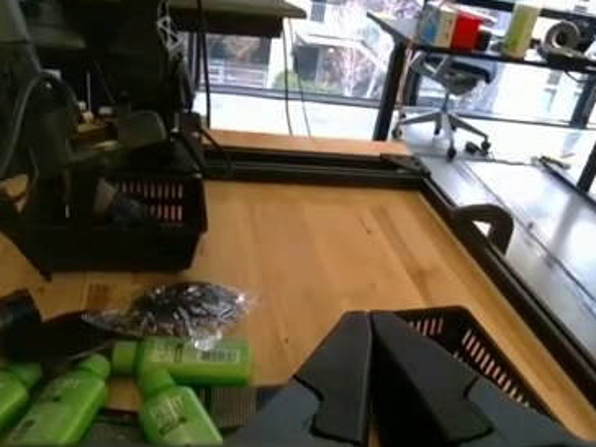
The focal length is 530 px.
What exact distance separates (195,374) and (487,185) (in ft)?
9.398

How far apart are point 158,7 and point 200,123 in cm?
18.4

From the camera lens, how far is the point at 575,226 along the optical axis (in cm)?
266.4

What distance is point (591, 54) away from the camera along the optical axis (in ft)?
8.295

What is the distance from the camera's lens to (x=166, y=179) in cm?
55.5

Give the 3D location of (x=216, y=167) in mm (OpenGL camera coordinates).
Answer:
(-102, 71, -686)

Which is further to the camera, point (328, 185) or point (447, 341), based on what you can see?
point (328, 185)

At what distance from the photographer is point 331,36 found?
11.518 feet

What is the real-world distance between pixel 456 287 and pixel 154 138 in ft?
1.106

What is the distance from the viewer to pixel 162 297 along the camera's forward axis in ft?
1.464

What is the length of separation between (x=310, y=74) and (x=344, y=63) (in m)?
0.245

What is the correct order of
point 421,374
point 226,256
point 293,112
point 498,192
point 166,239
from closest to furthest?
1. point 421,374
2. point 166,239
3. point 226,256
4. point 498,192
5. point 293,112

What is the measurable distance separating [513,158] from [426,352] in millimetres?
3643

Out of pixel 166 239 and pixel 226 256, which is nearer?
pixel 166 239

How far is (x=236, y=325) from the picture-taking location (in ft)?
1.473

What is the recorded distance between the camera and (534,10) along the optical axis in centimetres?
219.9

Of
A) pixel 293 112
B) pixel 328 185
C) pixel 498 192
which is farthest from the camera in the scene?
pixel 293 112

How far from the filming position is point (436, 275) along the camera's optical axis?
56.2 centimetres

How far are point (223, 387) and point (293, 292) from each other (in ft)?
0.474

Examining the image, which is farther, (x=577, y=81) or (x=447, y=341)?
(x=577, y=81)

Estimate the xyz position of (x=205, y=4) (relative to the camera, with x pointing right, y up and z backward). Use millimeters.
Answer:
(-178, 425, -1046)

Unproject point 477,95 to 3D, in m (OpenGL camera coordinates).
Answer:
(1.263, 0.896, -3.681)

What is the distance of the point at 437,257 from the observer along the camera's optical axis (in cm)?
59.2
